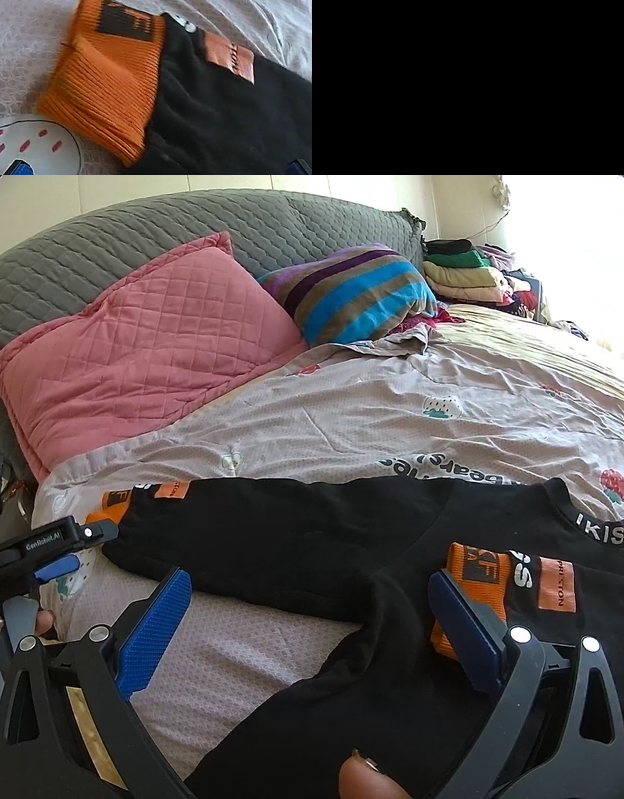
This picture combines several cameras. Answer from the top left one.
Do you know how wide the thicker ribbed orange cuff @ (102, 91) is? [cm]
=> 5.2 centimeters.
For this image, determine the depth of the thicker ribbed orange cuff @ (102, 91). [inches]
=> 5.3 inches.
